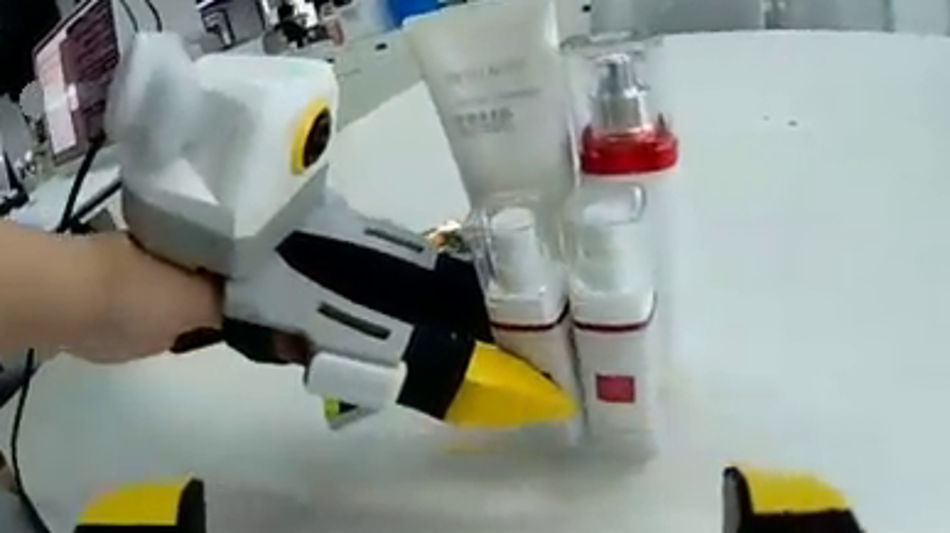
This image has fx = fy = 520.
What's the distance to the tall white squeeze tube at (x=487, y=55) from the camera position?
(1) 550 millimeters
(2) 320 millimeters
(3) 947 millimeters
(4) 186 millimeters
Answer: (4) 186 millimeters
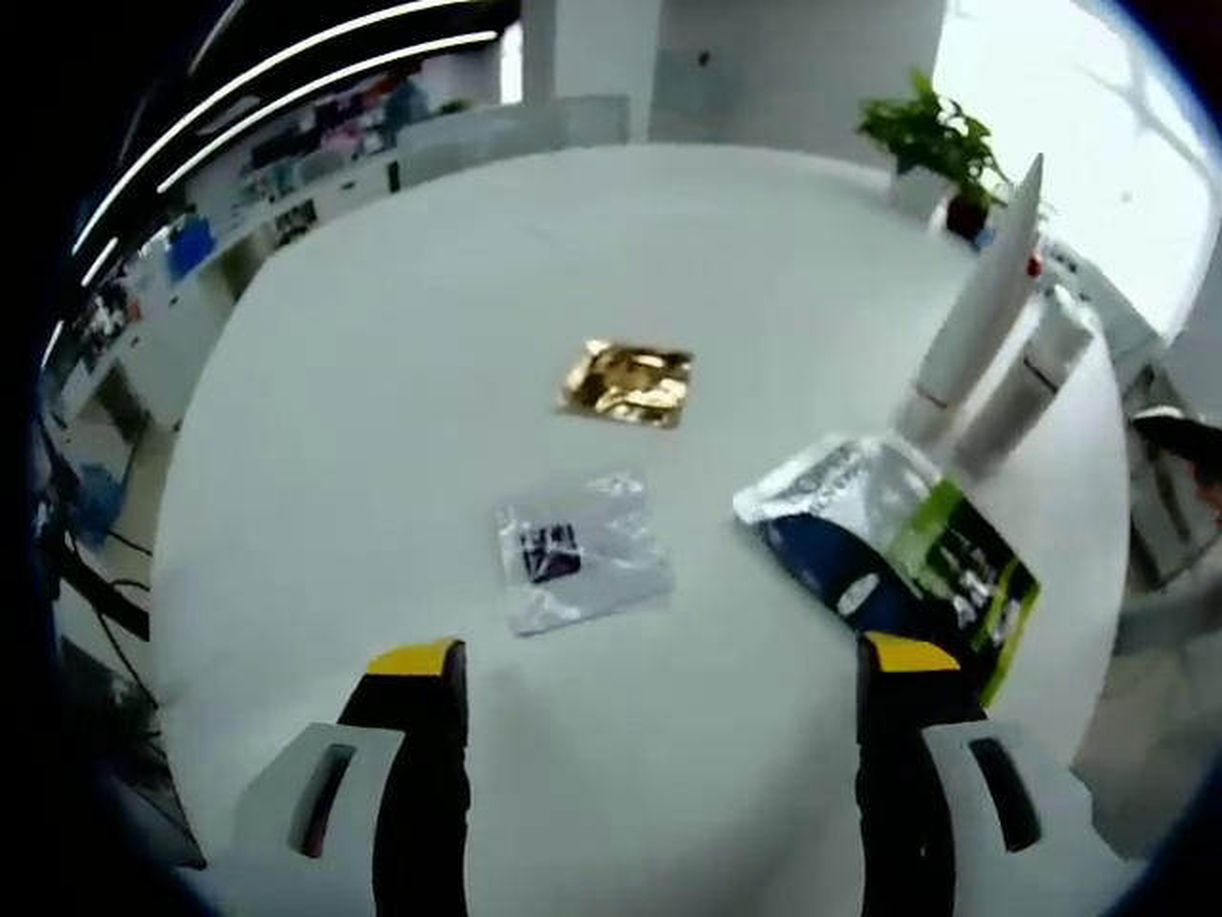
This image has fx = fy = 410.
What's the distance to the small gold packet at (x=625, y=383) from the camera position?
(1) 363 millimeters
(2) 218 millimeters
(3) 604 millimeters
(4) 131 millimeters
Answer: (2) 218 millimeters
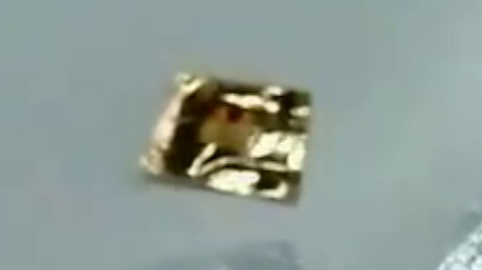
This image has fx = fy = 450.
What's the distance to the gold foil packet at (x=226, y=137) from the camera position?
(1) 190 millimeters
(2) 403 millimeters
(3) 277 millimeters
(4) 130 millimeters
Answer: (1) 190 millimeters
